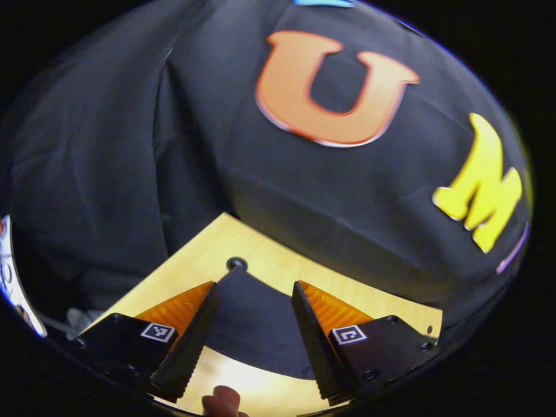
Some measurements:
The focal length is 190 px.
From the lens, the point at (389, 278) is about 17.8 inches away.
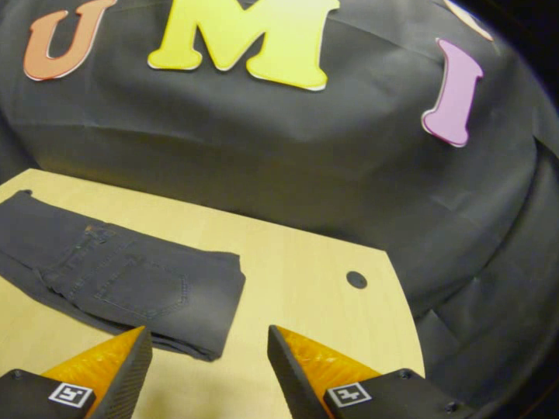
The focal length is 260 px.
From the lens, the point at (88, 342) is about 8.4 inches away.
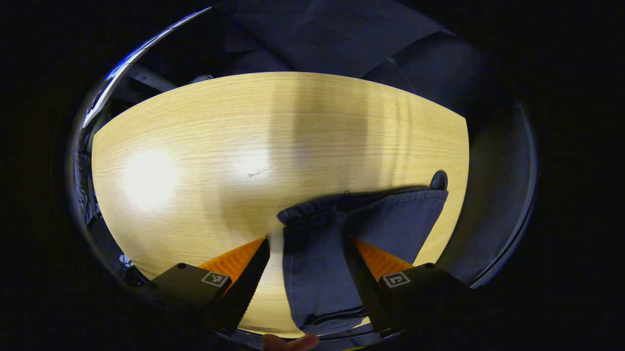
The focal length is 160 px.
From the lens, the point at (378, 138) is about 5.9 inches away.
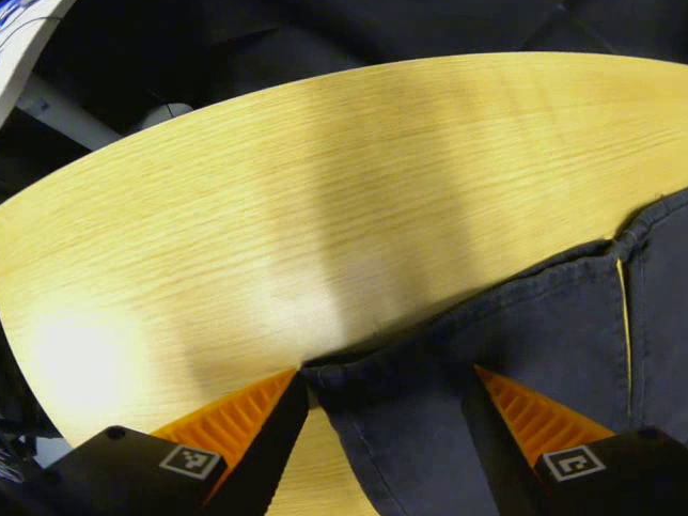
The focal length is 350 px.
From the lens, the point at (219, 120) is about 5.4 inches away.
